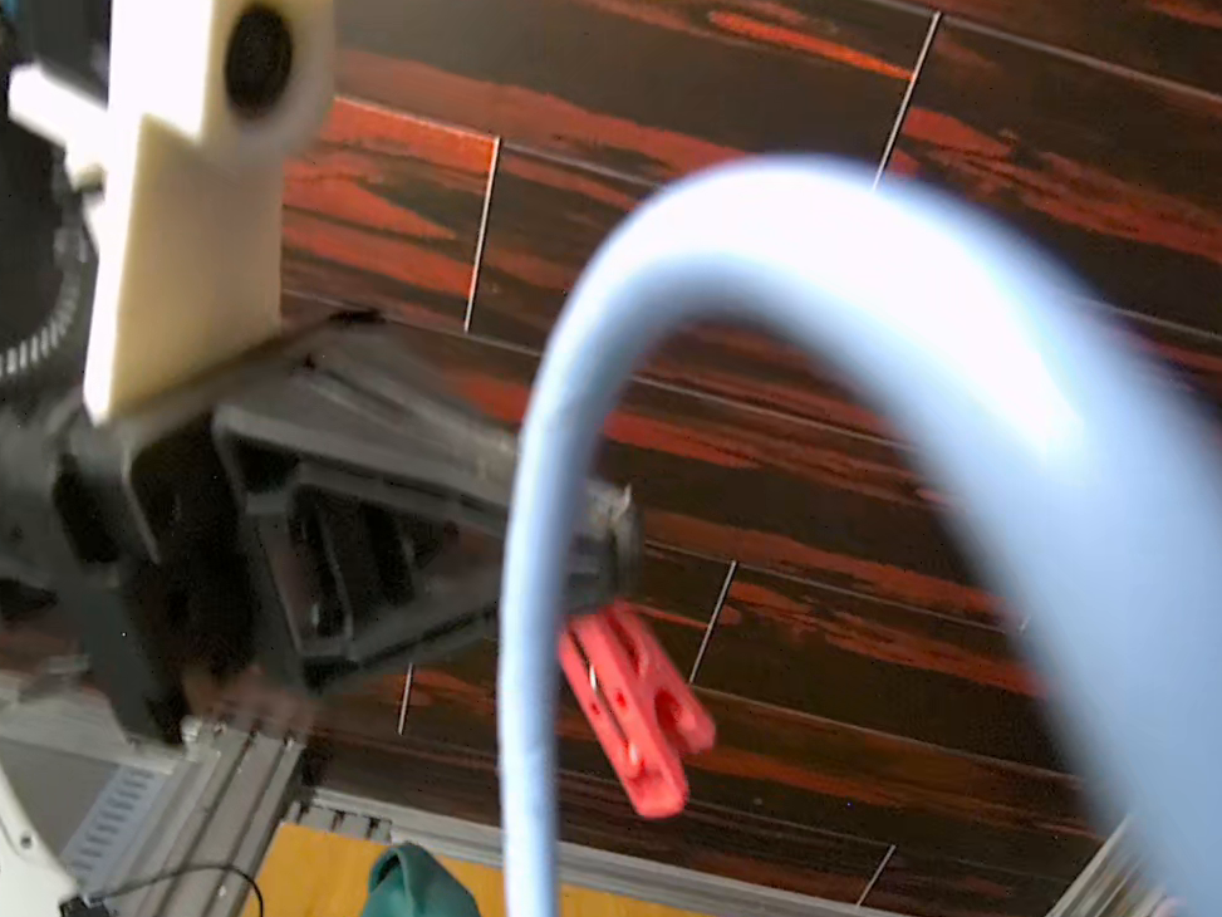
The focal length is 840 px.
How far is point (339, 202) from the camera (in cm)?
53.8
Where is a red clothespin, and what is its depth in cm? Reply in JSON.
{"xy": [628, 670], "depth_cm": 17.9}
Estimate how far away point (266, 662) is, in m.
0.194
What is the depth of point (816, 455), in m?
0.598
